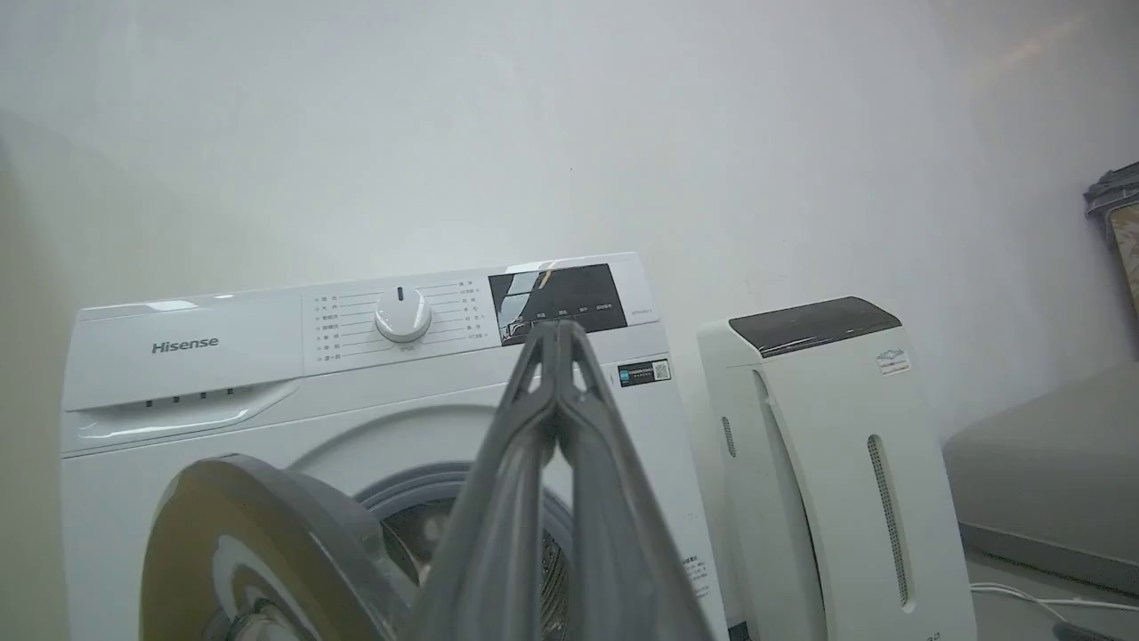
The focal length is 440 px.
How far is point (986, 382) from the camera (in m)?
1.30
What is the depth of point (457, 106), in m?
1.07
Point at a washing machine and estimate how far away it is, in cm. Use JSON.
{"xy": [222, 357], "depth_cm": 40.8}
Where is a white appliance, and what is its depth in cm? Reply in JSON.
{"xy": [827, 462], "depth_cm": 72.4}
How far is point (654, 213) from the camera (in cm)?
114.7
